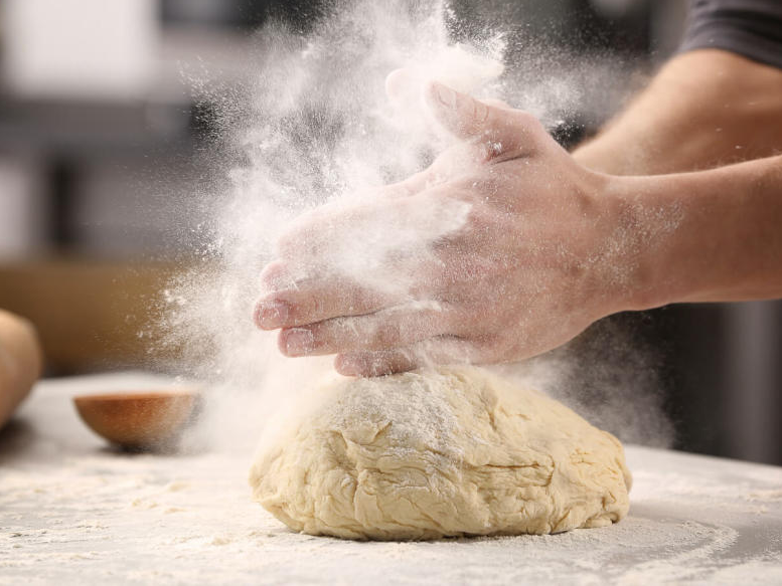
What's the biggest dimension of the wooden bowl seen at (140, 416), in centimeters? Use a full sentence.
The estimated length of the wooden bowl seen at (140, 416) is 7 cm.
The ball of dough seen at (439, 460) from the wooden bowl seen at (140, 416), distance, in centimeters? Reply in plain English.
Straight-line distance, the ball of dough seen at (439, 460) to the wooden bowl seen at (140, 416): 27 cm.
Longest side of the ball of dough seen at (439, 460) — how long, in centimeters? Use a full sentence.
The overall length of the ball of dough seen at (439, 460) works out to 18 cm.
